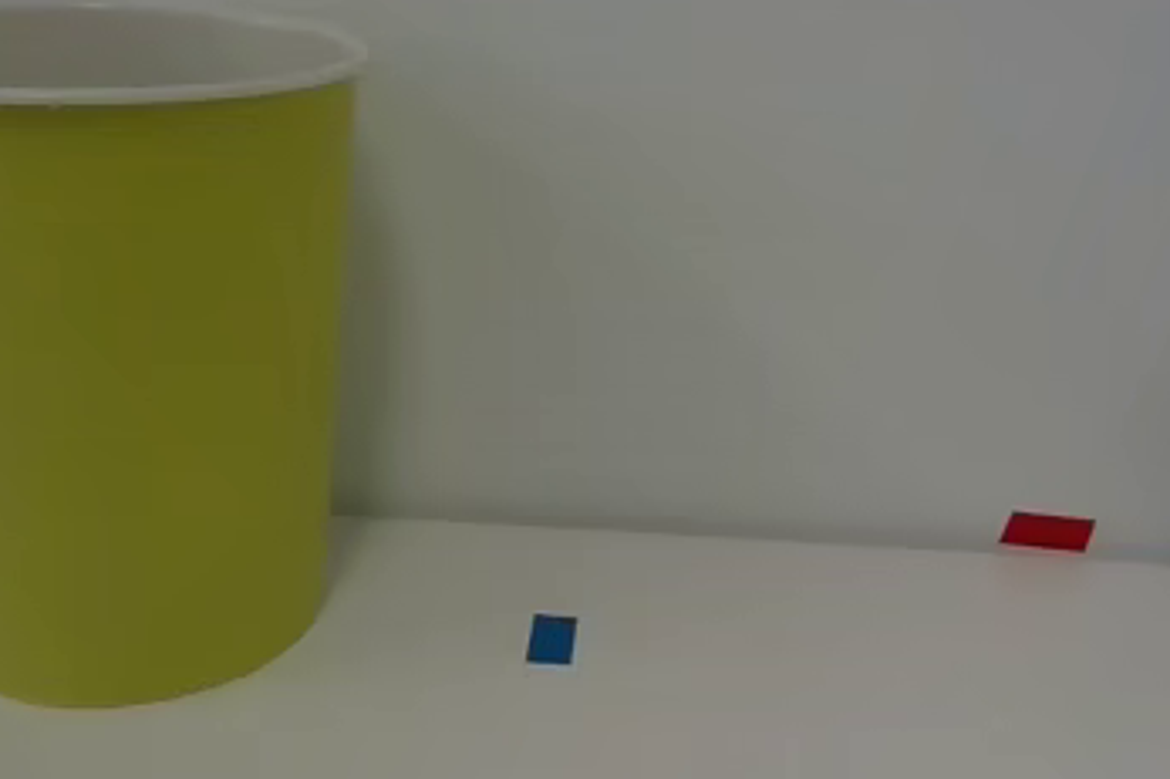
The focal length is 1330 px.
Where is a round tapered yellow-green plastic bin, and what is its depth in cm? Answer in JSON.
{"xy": [89, 338], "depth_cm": 42.4}
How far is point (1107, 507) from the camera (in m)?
0.667
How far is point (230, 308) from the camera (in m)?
0.447
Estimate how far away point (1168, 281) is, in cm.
60.9
